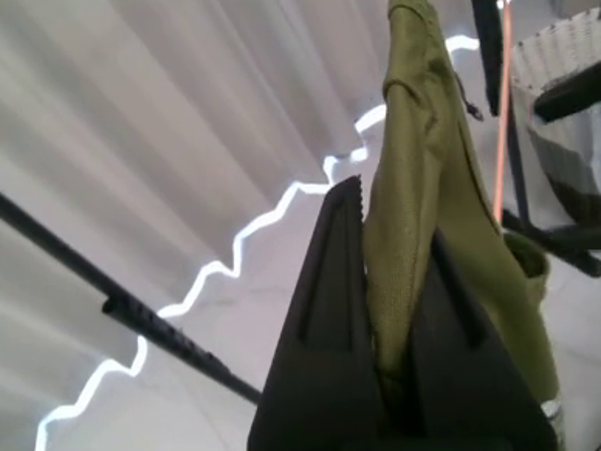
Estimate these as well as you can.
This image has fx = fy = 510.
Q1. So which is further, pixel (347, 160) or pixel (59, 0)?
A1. pixel (347, 160)

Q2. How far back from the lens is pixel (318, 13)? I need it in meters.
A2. 1.43 m

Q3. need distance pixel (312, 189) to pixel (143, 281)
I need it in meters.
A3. 0.61 m

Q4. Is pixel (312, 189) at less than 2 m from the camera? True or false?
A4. true

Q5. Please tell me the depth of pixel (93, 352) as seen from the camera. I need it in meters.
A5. 1.54 m

